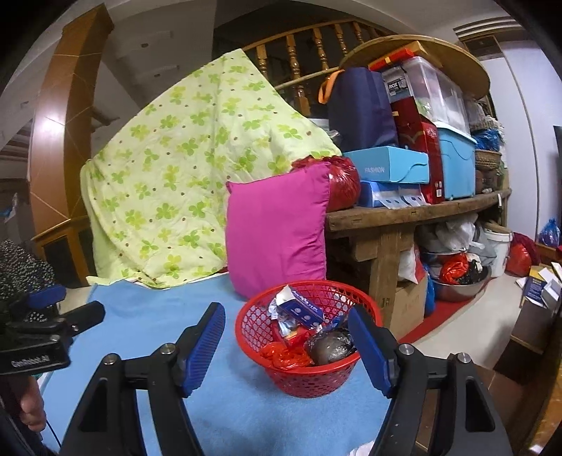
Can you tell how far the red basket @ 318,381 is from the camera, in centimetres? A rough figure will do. Depth: 27 centimetres.
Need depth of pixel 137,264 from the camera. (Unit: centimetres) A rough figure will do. 92 centimetres.
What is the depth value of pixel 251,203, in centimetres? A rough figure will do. 57 centimetres or so.
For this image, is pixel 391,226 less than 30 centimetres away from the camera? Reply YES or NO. NO
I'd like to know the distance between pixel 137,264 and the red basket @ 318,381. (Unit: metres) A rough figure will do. Around 1.04 metres, point to point.
